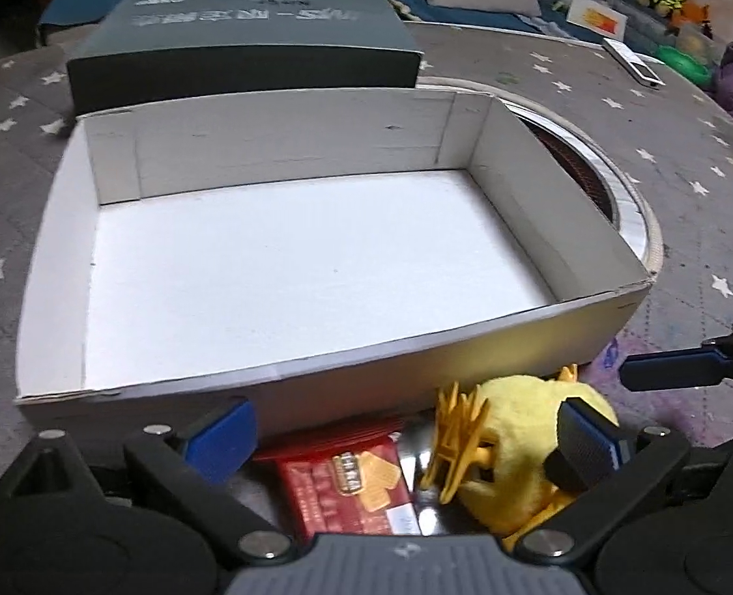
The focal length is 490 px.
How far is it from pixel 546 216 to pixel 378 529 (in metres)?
0.21

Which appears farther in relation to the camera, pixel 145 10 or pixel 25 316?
pixel 145 10

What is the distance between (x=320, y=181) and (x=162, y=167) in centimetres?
10.6

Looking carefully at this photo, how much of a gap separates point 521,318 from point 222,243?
0.572ft

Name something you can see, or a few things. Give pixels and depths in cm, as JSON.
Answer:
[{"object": "empty white cardboard box", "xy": [333, 361], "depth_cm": 15.8}, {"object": "yellow plush chick", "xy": [522, 420], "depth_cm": 16.5}, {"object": "orange hair clip", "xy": [457, 433], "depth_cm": 17.3}, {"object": "red snack packet", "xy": [346, 491], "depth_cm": 17.0}, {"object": "dark grey closed box", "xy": [248, 42], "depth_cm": 31.1}]

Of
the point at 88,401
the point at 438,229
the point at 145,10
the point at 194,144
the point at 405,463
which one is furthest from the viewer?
the point at 145,10

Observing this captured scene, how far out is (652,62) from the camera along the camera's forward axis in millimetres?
697

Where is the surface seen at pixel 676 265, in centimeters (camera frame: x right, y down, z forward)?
(23.8, -2.4, 32.0)

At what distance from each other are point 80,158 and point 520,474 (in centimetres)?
26.7

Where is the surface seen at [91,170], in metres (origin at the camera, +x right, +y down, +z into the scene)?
(-0.169, -0.075, 0.255)

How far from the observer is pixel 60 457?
0.251 ft

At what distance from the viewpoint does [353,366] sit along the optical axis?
0.16 meters

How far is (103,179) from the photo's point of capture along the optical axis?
266 millimetres

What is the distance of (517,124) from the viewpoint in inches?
11.30

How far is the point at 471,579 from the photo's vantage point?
5.2cm

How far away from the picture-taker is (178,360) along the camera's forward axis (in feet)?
0.72

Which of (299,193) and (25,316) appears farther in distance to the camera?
(299,193)

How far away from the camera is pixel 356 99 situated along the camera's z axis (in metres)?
0.28
